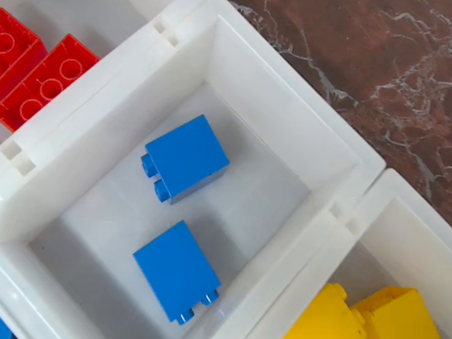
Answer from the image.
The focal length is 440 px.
Q: If this photo were mirrored left to right, would the red lego near (71, 59) end up on the left half?
A: no
Q: Taking max over x of the image's centre point and the red lego near (71, 59), which would be picked, the object or the centre?
A: the centre
